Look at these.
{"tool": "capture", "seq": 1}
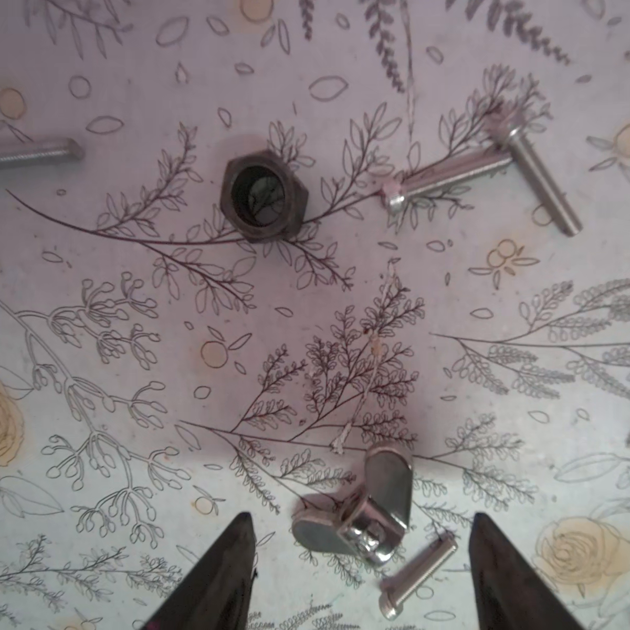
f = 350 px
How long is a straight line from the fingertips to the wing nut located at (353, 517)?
I estimate 2.7 cm.
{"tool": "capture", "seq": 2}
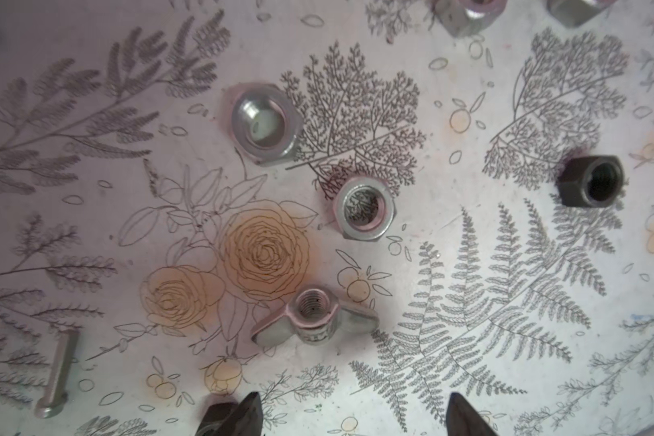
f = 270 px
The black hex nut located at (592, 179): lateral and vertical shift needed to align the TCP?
Approximately 10.3 cm to the right and 6.0 cm up.
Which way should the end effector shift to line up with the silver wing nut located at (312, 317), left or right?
Going by the photo, left.
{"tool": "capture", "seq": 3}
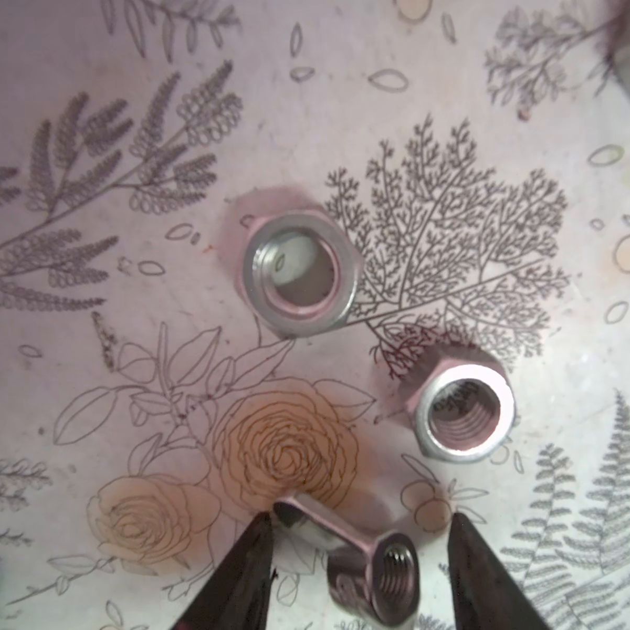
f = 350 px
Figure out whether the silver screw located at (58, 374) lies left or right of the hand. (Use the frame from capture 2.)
Hmm, left.
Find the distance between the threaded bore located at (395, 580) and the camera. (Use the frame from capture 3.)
Approximately 8.7 cm.
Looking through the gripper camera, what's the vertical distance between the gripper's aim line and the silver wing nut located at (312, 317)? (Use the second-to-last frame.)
Offset is 1.4 cm up.
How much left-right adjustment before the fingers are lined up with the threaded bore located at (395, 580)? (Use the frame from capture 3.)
0.7 cm to the right.
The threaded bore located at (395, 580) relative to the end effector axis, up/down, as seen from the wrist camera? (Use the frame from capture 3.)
Should be 0.4 cm down.
